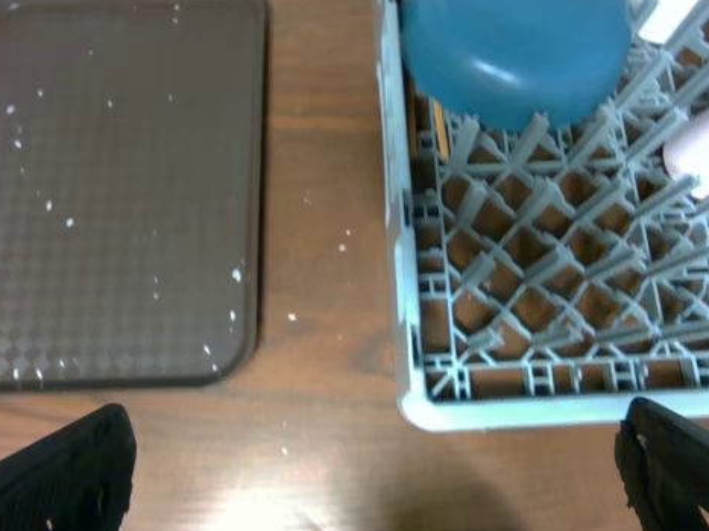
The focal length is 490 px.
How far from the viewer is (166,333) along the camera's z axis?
42.3cm

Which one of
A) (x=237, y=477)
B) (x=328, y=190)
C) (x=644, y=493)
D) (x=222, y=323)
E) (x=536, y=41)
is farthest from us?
(x=328, y=190)

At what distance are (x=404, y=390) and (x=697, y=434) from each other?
0.961 feet

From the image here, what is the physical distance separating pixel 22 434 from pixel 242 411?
18.2 centimetres

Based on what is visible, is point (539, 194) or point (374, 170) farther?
point (374, 170)

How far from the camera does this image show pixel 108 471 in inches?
3.46

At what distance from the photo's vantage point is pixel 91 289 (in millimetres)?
435

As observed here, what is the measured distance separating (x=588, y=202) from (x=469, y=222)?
10.3 centimetres

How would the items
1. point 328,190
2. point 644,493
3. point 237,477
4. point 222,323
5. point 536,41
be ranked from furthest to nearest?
point 328,190, point 222,323, point 237,477, point 536,41, point 644,493

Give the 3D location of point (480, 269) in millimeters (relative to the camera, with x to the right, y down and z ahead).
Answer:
(89, 3, 345)

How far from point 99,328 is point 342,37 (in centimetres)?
35.8

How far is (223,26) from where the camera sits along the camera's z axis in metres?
0.50

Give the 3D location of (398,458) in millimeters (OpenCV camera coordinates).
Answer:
(36, 154, 392)

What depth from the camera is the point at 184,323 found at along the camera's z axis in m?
0.42

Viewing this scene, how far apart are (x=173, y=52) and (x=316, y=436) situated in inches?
15.47

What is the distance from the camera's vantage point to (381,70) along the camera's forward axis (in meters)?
0.43

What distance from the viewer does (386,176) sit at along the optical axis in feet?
1.36

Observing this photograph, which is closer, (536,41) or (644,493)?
(644,493)

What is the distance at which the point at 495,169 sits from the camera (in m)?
0.43

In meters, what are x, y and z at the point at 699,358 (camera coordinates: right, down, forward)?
(0.282, 0.076, 0.393)

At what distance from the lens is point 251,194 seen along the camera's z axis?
1.477 ft

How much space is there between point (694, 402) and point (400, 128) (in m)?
0.31

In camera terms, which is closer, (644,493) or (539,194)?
(644,493)
